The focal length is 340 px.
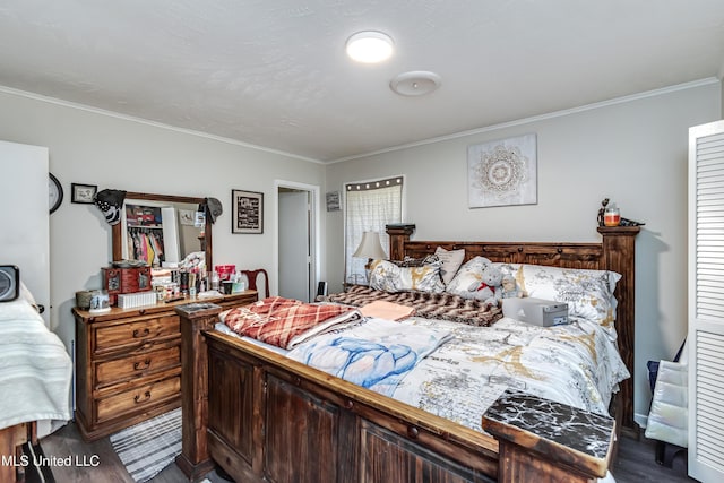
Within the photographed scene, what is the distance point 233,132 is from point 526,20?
9.04ft

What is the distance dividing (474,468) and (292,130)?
10.3ft

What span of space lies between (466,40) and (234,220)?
285 cm

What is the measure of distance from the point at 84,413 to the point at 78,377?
0.33 metres

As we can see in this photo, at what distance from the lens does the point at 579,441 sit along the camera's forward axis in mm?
677

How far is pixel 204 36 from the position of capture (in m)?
1.77

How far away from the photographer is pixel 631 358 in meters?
2.54

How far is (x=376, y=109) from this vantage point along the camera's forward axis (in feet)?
9.13

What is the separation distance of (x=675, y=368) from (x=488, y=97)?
7.25 ft

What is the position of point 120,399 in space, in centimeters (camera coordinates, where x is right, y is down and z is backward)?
(-177, 116, -248)

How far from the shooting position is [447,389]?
45.1 inches

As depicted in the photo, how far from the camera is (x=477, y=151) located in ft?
10.9

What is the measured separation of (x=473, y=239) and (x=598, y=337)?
59.4 inches

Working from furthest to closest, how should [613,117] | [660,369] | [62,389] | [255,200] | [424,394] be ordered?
[255,200] > [613,117] > [660,369] > [424,394] > [62,389]

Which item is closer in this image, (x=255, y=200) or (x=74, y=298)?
(x=74, y=298)

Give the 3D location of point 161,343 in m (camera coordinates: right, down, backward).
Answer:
(-1.61, 0.82, -2.72)

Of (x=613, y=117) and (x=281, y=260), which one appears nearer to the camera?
(x=613, y=117)

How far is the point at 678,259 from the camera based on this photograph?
7.84 ft

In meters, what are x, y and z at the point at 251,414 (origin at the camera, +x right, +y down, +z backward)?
(-0.51, 0.80, -1.57)

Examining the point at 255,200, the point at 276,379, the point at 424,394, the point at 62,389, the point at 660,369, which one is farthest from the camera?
the point at 255,200

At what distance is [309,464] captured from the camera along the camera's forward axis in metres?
1.32

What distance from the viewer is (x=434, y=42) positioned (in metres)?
1.82

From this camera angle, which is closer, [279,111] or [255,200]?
[279,111]
